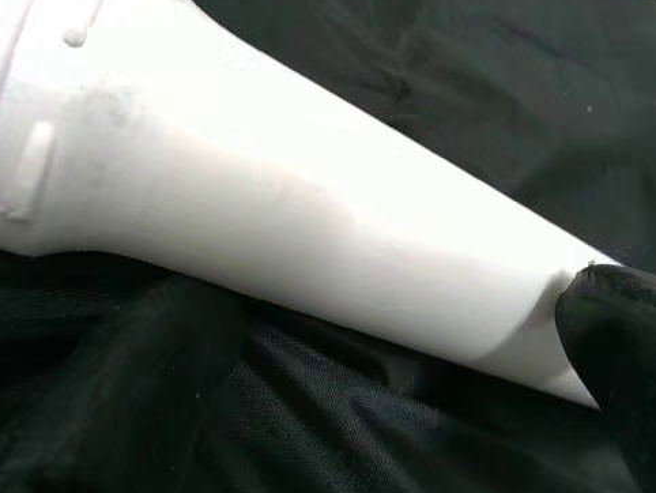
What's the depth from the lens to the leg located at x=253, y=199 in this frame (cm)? About 7.7 centimetres from the camera.
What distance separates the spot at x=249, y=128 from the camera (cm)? Close to 7.6 centimetres.
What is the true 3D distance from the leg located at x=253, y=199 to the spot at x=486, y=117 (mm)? roughly 97 millimetres
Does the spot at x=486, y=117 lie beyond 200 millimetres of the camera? No.
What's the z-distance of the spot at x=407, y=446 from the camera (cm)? Looks like 10.3 centimetres.
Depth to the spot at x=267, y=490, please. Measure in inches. The camera is 3.6 inches from the spot at x=267, y=490.
